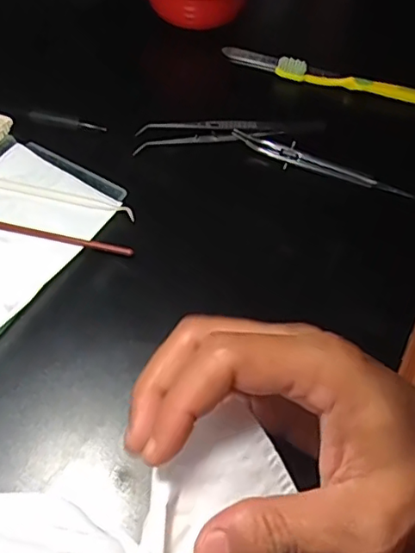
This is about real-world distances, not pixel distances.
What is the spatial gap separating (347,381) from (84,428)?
0.474ft

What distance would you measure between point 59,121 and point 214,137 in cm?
11.3

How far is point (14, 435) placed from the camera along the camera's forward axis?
288 millimetres

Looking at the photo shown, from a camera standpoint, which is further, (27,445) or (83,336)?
(83,336)

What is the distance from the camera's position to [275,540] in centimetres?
20.8

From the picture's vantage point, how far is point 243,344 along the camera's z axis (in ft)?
0.681

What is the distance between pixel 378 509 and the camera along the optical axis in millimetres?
209

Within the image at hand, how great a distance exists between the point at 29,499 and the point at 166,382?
0.064m

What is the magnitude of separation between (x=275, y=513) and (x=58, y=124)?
0.294 metres

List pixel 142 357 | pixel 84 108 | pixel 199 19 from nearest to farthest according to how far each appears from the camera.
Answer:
pixel 142 357, pixel 199 19, pixel 84 108

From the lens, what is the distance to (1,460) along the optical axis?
28.1cm

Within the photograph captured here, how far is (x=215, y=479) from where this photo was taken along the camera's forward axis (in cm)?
22.7

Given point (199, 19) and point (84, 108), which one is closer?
point (199, 19)

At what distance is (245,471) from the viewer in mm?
230

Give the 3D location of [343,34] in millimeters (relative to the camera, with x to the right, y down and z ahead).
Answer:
(209, -369, 813)

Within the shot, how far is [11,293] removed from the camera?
317 mm

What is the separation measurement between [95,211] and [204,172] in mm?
91

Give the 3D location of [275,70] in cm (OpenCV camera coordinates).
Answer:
(5.6, -17.0, 44.2)

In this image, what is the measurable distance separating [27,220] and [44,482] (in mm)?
157

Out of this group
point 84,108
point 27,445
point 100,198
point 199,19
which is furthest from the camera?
point 84,108

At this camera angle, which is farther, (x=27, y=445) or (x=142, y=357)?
(x=142, y=357)

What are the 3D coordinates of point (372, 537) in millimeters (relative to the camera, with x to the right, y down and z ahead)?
(57, 89, 204)

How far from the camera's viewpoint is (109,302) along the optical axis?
0.332 meters
